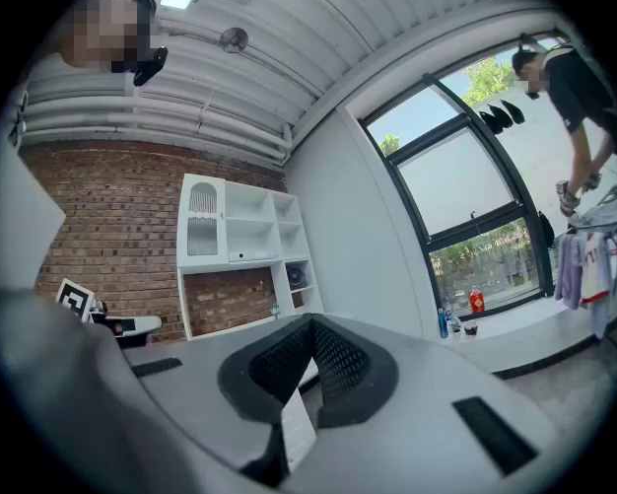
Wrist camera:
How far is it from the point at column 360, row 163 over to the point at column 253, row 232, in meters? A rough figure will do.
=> 1.14 meters
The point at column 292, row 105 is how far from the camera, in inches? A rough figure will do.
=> 55 inches
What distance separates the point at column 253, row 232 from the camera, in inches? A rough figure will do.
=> 52 inches
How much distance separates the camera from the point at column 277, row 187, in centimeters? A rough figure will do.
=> 191 centimeters
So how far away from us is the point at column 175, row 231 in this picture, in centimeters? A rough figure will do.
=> 97 centimeters
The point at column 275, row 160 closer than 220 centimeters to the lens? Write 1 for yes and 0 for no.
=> 1
